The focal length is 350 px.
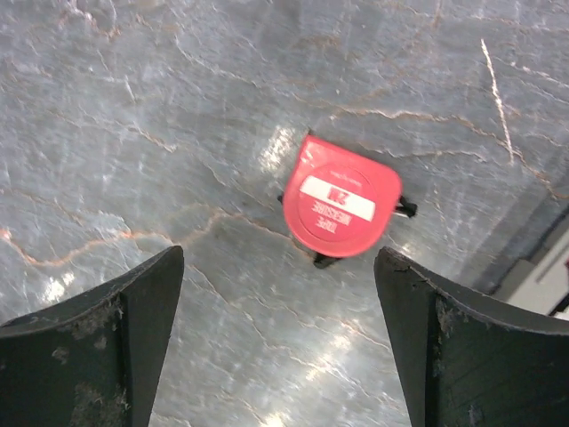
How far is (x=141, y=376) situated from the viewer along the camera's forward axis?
10.5cm

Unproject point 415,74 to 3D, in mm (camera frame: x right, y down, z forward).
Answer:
(74, -78, 192)

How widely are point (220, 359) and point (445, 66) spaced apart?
22.8 cm

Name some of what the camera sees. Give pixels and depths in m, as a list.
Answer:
- tape measure (342, 209): 0.187 m

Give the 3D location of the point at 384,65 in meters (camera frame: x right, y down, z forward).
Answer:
(0.057, -0.083, 0.194)

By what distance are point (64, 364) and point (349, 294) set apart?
0.562ft

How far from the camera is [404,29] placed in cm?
18.9

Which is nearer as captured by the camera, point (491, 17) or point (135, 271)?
point (135, 271)

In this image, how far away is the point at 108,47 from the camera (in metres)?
0.218

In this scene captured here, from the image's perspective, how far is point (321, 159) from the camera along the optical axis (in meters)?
0.187

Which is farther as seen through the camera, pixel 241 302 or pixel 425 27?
pixel 241 302

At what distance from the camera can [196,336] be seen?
237mm

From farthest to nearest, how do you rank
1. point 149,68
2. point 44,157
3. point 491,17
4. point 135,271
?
point 44,157 → point 149,68 → point 491,17 → point 135,271

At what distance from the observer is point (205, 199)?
222mm

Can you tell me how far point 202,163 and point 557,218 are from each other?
0.208m

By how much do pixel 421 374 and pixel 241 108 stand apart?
168 millimetres

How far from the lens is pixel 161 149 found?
22.2cm

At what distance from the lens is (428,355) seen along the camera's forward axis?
98 mm
